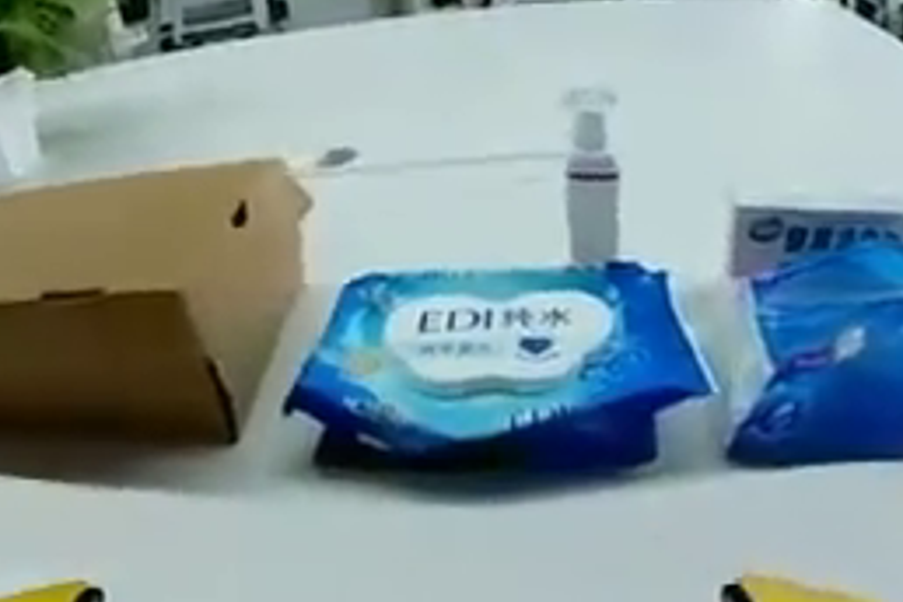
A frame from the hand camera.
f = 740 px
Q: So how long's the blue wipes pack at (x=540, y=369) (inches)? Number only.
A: 7.2
